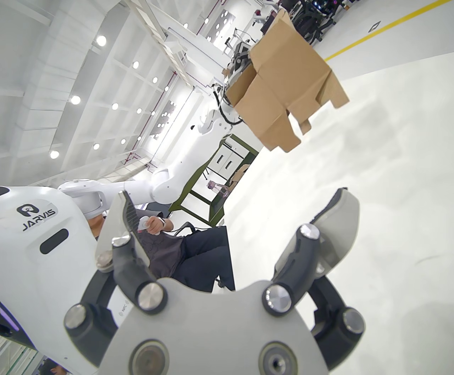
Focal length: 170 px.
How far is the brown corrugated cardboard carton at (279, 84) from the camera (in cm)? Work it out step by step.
Real size ≈ 15.3 cm
Opposite edges: (241, 116), (317, 54)
Size in the image = √((317 − 241)² + (116 − 54)²) = 98 px
Depth = focal length × real size ÷ size in the image = 170 × 15.3 ÷ 98 = 26.5 cm
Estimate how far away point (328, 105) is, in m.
0.462
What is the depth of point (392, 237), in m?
0.189
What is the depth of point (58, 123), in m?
3.892
